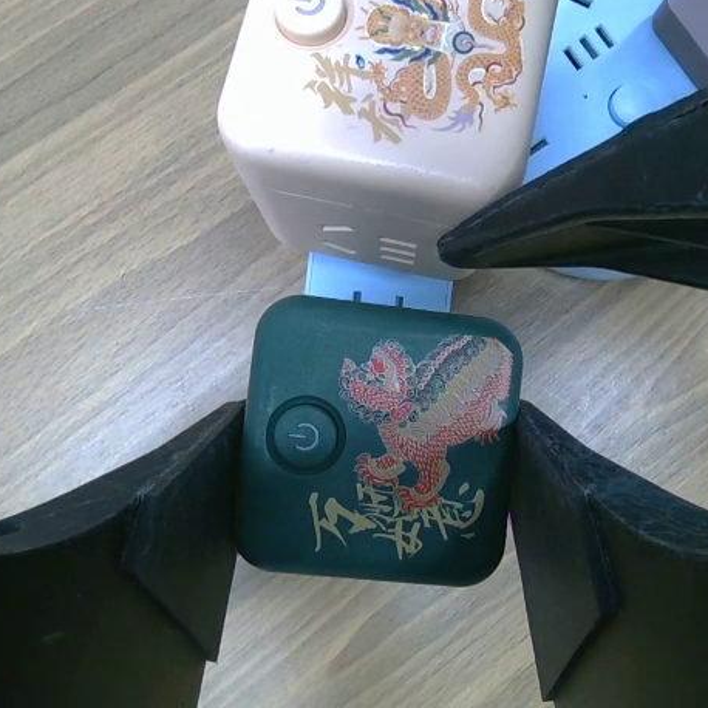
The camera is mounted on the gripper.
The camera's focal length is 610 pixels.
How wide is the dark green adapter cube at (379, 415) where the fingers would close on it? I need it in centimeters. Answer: Roughly 5.4 centimeters.
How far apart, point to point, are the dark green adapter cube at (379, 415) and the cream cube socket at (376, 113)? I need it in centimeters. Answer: Roughly 5.6 centimeters.
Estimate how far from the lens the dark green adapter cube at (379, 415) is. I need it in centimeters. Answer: Roughly 12.0 centimeters.
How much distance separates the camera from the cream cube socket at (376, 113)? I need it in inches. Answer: Roughly 4.1 inches.
